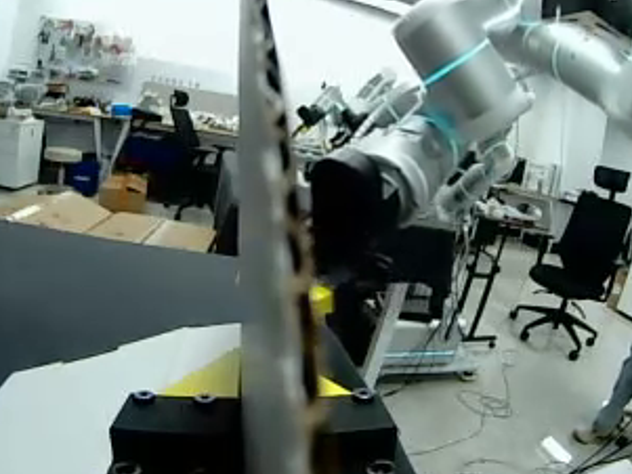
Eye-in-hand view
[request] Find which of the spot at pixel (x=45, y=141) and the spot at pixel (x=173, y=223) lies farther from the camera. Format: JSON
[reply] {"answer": "spot at pixel (x=45, y=141)"}
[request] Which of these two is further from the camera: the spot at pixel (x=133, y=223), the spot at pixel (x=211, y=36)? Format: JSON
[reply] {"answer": "spot at pixel (x=211, y=36)"}
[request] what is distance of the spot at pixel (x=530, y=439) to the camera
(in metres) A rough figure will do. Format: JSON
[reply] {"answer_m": 1.6}
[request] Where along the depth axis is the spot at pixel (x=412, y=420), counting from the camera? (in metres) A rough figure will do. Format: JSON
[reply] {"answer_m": 1.6}
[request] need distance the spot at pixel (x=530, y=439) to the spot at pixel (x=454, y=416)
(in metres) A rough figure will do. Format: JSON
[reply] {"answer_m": 0.4}
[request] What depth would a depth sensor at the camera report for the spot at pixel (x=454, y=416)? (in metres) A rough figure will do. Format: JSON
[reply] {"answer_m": 1.7}
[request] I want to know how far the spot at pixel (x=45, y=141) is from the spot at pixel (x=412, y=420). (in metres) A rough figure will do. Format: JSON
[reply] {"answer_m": 4.1}
